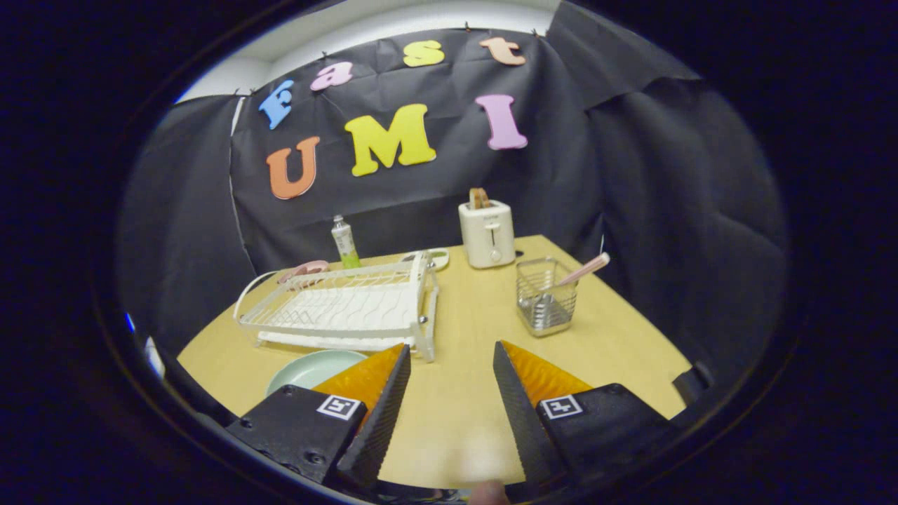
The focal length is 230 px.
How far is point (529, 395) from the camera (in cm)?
7.7
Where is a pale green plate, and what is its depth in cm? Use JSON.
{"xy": [311, 367], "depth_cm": 25.5}
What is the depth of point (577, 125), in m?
0.750
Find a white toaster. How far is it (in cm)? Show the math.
Location: (487, 231)
Edge pixels: (462, 237), (512, 230)
Apparent size = sqrt((512 - 462)^2 + (237 - 230)^2) = 50 px
True size ≈ 12.8 cm
Depth = focal length * true size / apparent size = 230 * 12.8 / 50 = 58.9 cm
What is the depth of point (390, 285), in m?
0.546
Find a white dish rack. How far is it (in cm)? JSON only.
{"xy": [344, 308], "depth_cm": 44.6}
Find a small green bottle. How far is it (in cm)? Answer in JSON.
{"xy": [344, 243], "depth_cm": 63.4}
